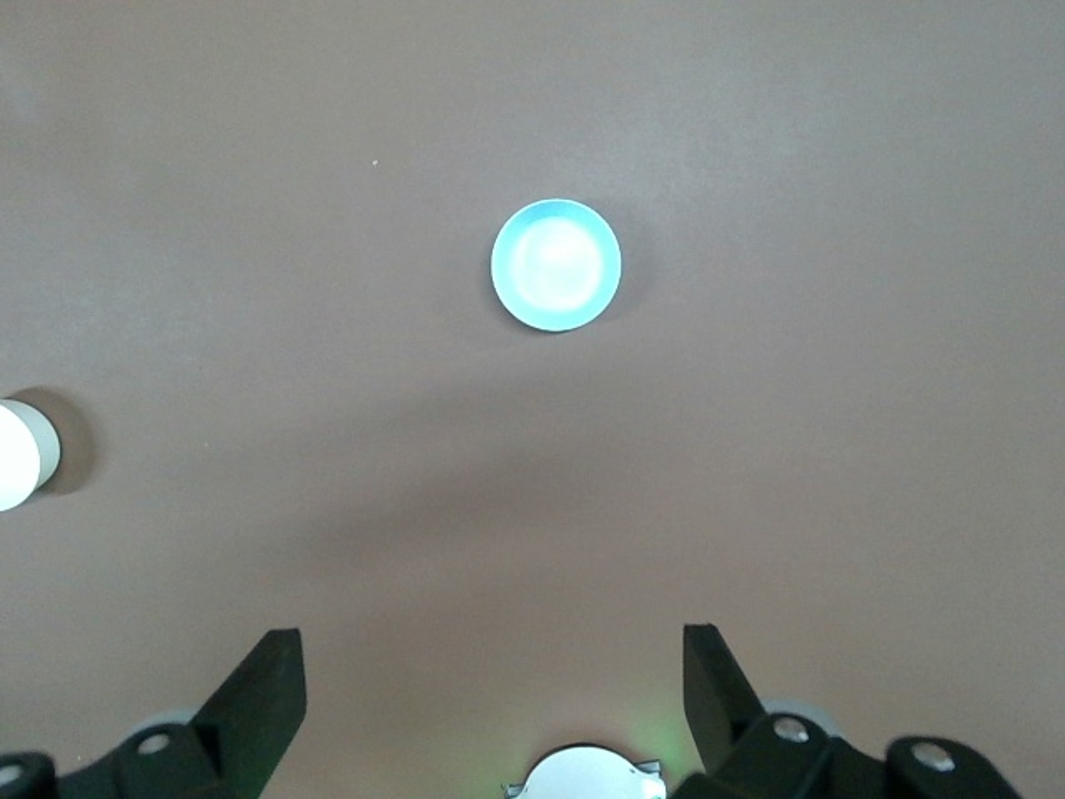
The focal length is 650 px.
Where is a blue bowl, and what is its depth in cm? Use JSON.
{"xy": [556, 253], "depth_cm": 62.5}
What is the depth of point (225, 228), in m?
0.638
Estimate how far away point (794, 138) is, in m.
0.599
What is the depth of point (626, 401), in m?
0.658
